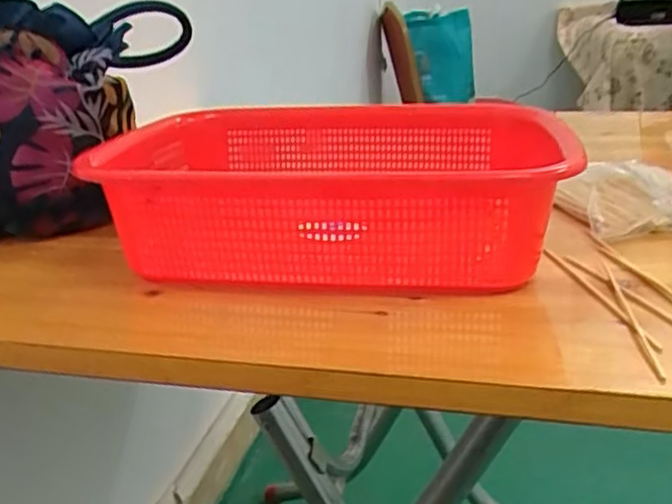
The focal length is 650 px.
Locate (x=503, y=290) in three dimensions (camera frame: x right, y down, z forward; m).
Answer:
(0.106, 0.024, 0.412)

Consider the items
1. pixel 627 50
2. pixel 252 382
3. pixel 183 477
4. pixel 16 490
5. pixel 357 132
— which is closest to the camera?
pixel 252 382

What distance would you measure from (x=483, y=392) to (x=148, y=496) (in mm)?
733

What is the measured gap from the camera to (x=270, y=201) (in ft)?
1.300

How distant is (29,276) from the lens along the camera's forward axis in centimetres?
48.3

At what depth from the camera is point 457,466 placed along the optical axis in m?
0.544

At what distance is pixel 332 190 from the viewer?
38.1 cm

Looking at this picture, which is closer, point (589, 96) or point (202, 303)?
point (202, 303)

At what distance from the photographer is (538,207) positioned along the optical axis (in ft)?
1.262

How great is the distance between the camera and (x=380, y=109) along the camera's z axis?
1.892 feet

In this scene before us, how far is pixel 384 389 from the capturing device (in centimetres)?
33.8

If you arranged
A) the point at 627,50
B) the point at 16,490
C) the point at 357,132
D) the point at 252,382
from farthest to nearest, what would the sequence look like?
the point at 627,50 > the point at 16,490 > the point at 357,132 > the point at 252,382

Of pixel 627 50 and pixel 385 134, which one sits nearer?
pixel 385 134

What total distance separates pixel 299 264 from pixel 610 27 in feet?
7.834

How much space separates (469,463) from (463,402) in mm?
239

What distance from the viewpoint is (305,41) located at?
0.683 meters

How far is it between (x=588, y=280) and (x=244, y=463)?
100.5 centimetres

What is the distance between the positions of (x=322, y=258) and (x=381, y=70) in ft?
7.553

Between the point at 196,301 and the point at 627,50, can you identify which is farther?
the point at 627,50

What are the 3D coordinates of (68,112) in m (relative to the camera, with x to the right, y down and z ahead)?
(-0.211, -0.110, 0.520)

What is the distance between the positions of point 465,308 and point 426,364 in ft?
0.217

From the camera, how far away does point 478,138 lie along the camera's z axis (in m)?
0.567

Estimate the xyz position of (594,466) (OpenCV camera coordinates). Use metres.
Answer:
(0.469, 0.390, 1.179)
